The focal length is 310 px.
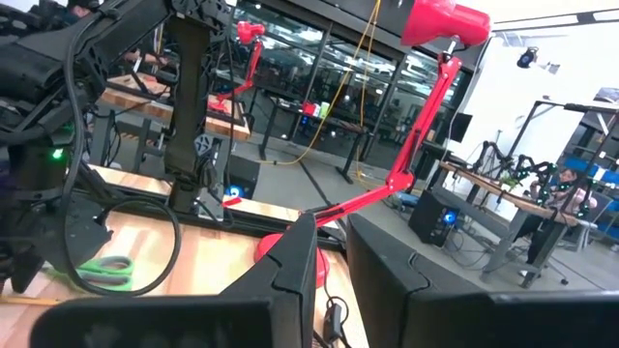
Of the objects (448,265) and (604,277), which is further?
(604,277)

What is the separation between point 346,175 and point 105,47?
191.82 inches

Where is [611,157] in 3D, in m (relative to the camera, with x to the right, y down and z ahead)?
(3.197, -0.148, 3.279)

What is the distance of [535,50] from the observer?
163.40 inches

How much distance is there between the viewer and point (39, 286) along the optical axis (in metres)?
0.38

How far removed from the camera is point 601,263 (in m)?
4.18

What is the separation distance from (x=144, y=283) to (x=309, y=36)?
15.720 feet

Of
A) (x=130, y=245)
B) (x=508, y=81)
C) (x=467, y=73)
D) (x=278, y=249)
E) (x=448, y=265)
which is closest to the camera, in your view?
(x=278, y=249)

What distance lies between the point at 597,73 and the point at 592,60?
0.18 metres

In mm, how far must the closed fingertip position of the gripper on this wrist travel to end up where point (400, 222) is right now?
3822

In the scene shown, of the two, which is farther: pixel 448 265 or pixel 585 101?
pixel 585 101

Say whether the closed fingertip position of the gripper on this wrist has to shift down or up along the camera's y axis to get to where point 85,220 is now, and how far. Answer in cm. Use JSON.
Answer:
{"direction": "down", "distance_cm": 3.7}

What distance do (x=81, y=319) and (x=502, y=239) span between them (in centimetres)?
366.6

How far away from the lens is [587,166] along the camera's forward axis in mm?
3181

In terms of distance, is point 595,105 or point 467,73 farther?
point 467,73

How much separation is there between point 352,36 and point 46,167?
504.4 cm

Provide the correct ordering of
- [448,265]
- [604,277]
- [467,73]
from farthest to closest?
1. [467,73]
2. [604,277]
3. [448,265]

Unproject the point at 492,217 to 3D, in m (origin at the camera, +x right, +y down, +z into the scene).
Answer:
(1.920, 0.479, 3.255)

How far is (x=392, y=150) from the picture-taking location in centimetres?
536.5

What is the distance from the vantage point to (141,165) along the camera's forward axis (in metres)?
2.43

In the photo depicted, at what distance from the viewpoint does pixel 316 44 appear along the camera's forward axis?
4752mm

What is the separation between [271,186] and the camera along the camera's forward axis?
139.74 inches

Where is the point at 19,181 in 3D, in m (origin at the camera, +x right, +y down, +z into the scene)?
(-0.264, 0.009, 0.283)

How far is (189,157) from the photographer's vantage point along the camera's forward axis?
21.90 inches

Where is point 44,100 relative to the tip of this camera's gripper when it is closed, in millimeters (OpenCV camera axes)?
(-239, -80, 159)

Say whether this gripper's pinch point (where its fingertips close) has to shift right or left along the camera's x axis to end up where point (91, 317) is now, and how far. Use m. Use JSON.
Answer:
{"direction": "left", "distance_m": 0.034}

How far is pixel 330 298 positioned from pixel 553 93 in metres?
4.64
